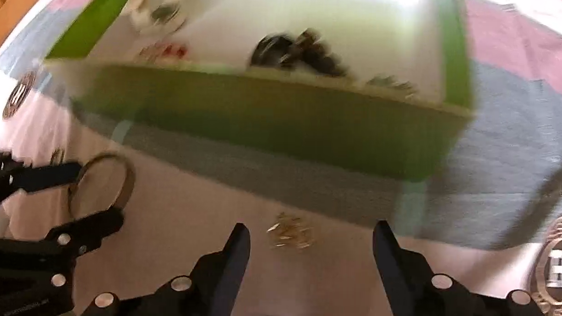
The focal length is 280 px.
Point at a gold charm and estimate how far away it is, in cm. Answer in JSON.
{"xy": [288, 231], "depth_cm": 14.9}
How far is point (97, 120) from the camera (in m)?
0.19
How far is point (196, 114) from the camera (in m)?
0.14
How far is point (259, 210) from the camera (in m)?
0.15
